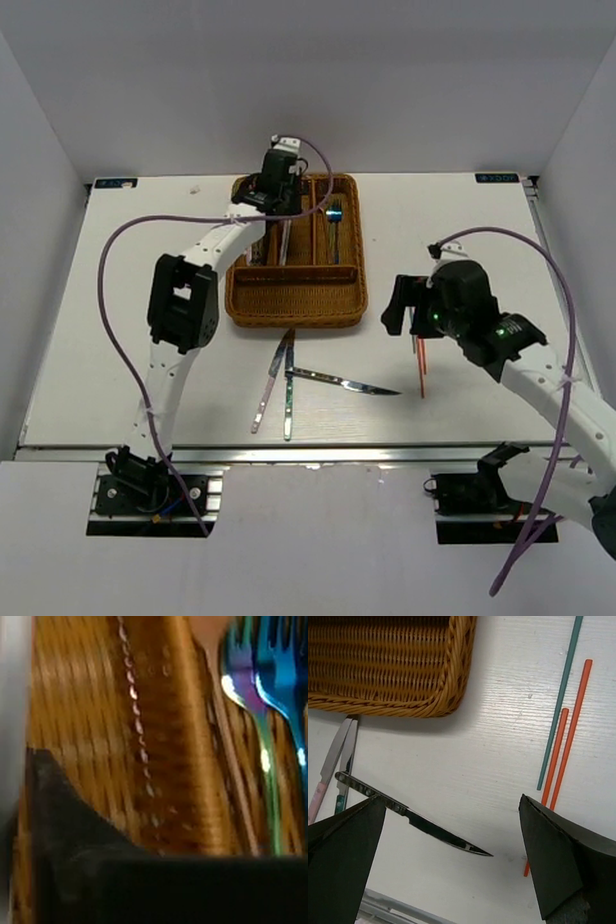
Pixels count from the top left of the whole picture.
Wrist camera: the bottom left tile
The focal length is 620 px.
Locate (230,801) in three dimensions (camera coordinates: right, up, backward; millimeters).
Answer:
(27, -11, -239)

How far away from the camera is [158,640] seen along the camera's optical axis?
189 millimetres

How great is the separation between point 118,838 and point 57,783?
26 millimetres

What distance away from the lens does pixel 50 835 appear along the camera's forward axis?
0.298 feet

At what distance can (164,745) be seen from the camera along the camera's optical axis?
0.204 meters

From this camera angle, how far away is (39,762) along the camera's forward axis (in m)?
0.128

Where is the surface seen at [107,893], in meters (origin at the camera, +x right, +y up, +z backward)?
(-0.003, -0.007, -0.035)

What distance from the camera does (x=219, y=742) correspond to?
0.238 meters

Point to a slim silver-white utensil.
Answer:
(10, 622)

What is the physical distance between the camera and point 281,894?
37mm

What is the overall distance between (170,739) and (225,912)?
16.2 cm

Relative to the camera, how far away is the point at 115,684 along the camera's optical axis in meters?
0.227

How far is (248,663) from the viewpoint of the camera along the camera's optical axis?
0.233m

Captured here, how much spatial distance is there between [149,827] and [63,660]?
0.067 meters
